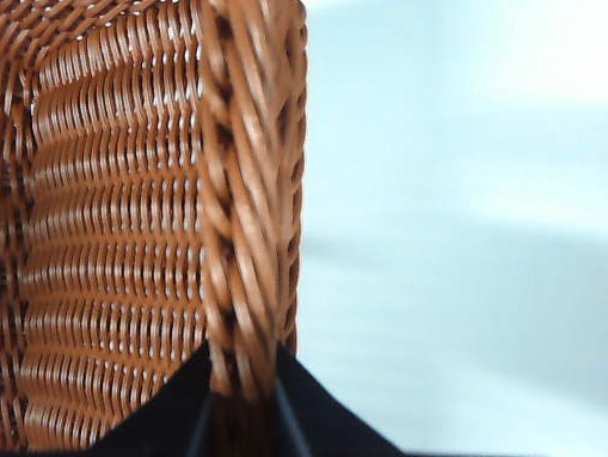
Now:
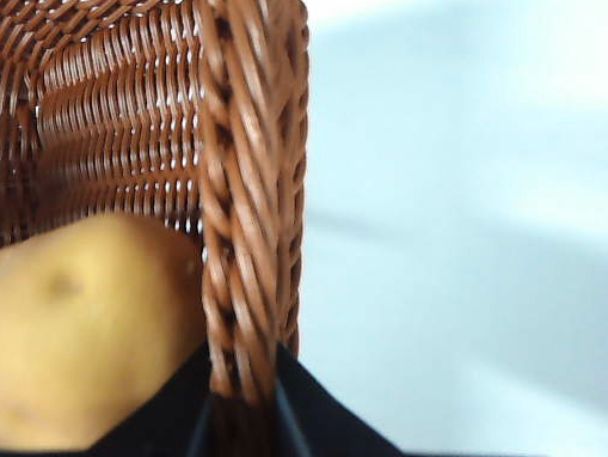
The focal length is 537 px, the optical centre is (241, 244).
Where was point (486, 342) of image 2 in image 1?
[335, 334]
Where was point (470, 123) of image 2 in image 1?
[314, 141]
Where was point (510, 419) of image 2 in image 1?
[357, 400]
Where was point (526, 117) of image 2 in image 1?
[357, 134]
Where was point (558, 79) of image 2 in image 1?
[381, 99]
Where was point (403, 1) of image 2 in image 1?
hidden
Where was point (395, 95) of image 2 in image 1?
hidden
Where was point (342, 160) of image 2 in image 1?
hidden
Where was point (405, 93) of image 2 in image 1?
hidden
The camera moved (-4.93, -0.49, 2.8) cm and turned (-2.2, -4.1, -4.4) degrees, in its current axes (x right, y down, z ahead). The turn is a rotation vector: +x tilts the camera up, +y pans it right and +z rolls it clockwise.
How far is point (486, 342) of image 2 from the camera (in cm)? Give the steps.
In image 1: (335, 334)
Lens distortion: small
Without the rotation = (335, 334) rotated by (2.2, 4.1, 4.4) degrees = (368, 323)
Shift in x = 368 - 486 = -118 px
Pixels from centre = 368 - 241 = 127 px
Depth = (focal length · move right - pixels from centre · move ahead) / shift = (537 · (-4.93) - 127 · 2.8) / (-118) = (-2647.41 - 355.6) / (-118) = -3003.01 / (-118) = 25.4 cm
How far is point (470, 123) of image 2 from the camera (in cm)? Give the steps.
In image 1: (314, 141)
Lens distortion: small
Without the rotation = (314, 141) rotated by (2.2, 4.1, 4.4) degrees = (363, 126)
Shift in x = 363 - 470 = -107 px
Pixels from centre = 363 - 241 = 122 px
Depth = (focal length · move right - pixels from centre · move ahead) / shift = (537 · (-4.93) - 122 · 2.8) / (-107) = (-2647.41 - 341.6) / (-107) = -2989.01 / (-107) = 27.9 cm
